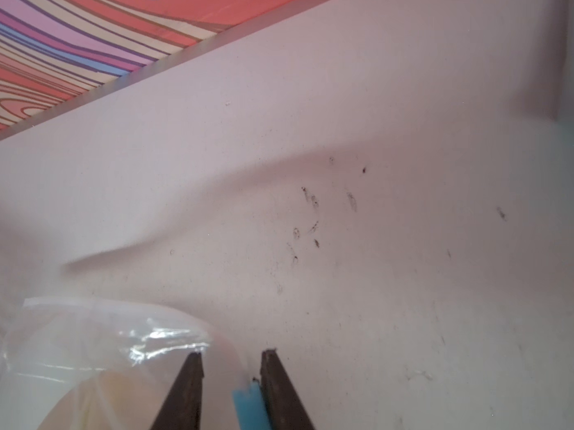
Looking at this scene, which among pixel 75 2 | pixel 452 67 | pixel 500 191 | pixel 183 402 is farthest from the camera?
pixel 75 2

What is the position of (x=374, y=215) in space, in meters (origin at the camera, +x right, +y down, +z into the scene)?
(0.052, 0.000, 0.187)

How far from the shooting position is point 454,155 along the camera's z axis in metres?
0.19

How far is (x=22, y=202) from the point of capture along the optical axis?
27.3cm

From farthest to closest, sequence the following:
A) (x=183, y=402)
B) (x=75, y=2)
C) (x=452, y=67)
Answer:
(x=75, y=2)
(x=452, y=67)
(x=183, y=402)

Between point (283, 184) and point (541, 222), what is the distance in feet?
0.45

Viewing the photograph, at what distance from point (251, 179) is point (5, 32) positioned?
30.5 centimetres

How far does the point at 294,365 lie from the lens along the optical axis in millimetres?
176

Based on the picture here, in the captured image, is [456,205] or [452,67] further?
[452,67]

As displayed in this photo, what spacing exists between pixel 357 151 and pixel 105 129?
0.843 ft

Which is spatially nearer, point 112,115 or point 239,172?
point 239,172

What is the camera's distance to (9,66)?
263 millimetres

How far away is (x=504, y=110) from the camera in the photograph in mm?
187

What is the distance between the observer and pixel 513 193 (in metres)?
0.18

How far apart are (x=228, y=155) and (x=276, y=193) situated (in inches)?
2.15

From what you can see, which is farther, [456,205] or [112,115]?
[112,115]

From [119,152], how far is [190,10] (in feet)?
0.49

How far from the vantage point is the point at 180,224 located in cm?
21.7

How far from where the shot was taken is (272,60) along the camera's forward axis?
0.24m

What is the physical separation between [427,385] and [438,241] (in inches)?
2.81

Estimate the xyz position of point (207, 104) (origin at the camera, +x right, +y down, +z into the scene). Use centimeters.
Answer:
(-7.4, -9.6, 24.2)

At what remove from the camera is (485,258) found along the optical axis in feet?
0.56

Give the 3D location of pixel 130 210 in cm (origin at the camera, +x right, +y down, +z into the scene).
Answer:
(-14.6, -0.4, 23.2)
